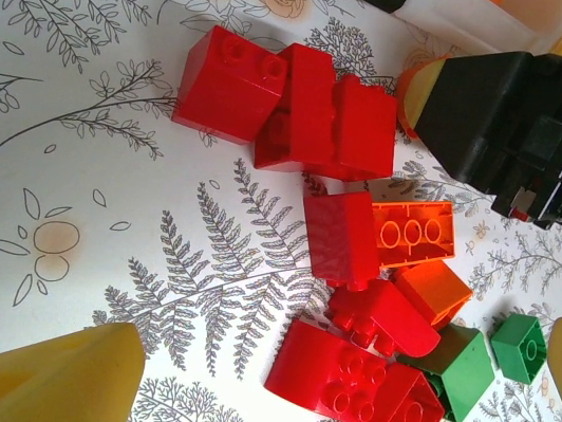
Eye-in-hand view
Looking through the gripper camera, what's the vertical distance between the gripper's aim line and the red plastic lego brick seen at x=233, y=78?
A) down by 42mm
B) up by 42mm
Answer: B)
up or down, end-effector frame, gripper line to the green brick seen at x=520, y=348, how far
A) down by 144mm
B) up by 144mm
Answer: A)
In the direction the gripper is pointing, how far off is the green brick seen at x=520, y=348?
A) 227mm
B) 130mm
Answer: B)
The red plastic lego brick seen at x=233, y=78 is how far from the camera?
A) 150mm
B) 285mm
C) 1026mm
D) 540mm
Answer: A)
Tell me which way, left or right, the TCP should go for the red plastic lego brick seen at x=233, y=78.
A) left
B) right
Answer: A)
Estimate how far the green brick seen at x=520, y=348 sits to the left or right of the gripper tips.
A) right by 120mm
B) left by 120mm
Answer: A)
